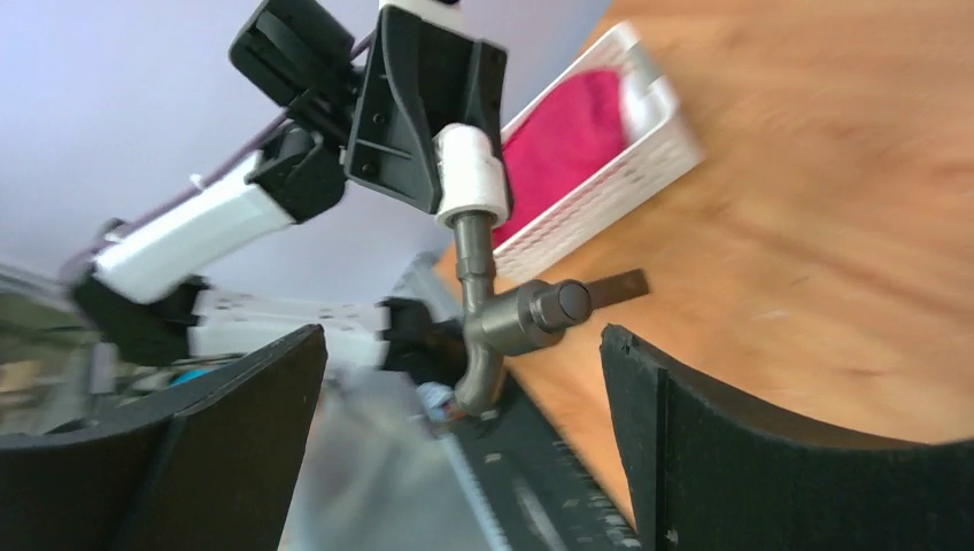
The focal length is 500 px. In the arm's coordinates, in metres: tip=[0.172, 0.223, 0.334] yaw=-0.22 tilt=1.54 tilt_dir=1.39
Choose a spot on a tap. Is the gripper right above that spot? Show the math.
Tap: pixel (517, 316)
Where the gripper would land: (807, 510)
Offset right in the image ≈ -0.015 m
Offset up in the image ≈ 0.036 m
Image right, in the arm's axes = (cos(yaw), sin(yaw)) = (cos(-0.22), sin(-0.22)) = (0.976, -0.218)
Image up, in the arm's axes = (-sin(yaw), cos(yaw)) = (0.218, 0.976)
Move = offset right × image right + offset up × image up = -0.015 × (0.976, -0.218) + 0.036 × (0.218, 0.976) = (-0.007, 0.038) m
New position = tip + move = (0.172, 0.223) + (-0.007, 0.038) = (0.165, 0.261) m
Length of the move = √((-0.007)² + 0.038²) = 0.039 m
Lined up (within 0.02 m)? 0.039 ≥ 0.02, so no
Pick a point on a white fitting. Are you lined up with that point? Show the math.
White fitting: pixel (469, 172)
Where the gripper would land: (807, 510)
Offset right in the image ≈ -0.026 m
Offset up in the image ≈ 0.116 m
Image right, in the arm's axes = (cos(yaw), sin(yaw)) = (cos(-0.22), sin(-0.22)) = (0.976, -0.218)
Image up, in the arm's axes = (-sin(yaw), cos(yaw)) = (0.218, 0.976)
Move = offset right × image right + offset up × image up = -0.026 × (0.976, -0.218) + 0.116 × (0.218, 0.976) = (0.000, 0.119) m
New position = tip + move = (0.172, 0.223) + (0.000, 0.119) = (0.172, 0.342) m
Length of the move = √(0.000² + 0.119²) = 0.119 m
Lined up (within 0.02 m)? 0.119 ≥ 0.02, so no
